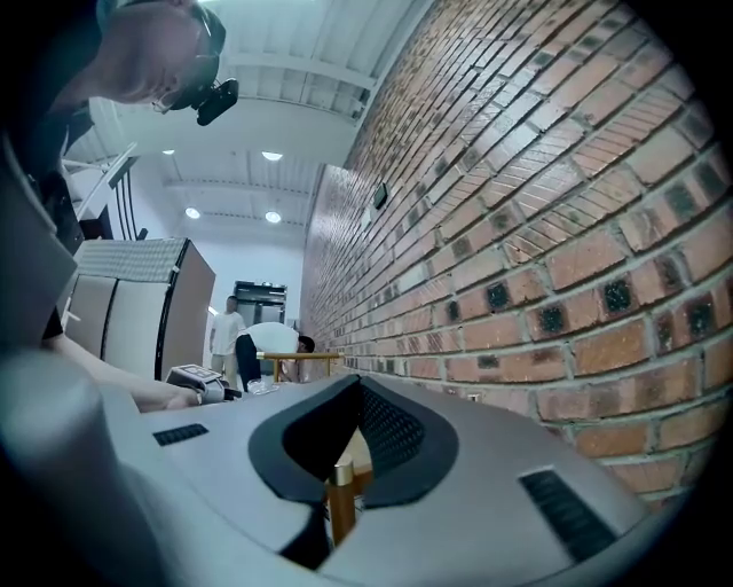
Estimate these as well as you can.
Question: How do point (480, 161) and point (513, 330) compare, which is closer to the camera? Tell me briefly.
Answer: Point (513, 330), it seems.

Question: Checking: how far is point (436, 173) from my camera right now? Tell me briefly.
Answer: 39.5 centimetres.

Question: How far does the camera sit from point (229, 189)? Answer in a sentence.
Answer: That's 431.8 centimetres.

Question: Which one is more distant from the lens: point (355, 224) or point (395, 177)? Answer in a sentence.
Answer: Point (355, 224) is more distant.

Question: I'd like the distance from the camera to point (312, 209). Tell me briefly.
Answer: Close to 511.9 centimetres.

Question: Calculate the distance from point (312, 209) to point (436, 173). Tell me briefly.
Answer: About 554.6 centimetres, straight-line.

